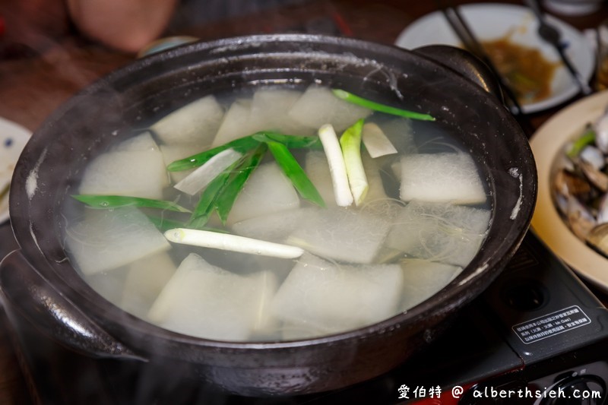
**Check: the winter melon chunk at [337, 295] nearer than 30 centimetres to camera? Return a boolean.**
false

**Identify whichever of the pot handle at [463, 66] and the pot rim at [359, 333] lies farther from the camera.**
the pot handle

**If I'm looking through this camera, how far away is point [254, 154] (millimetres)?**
about 490 millimetres

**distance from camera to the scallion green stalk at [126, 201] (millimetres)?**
about 462 millimetres

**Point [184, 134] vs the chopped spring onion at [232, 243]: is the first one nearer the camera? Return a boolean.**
false

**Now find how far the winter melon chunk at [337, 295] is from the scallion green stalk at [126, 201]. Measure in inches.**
about 4.9 inches

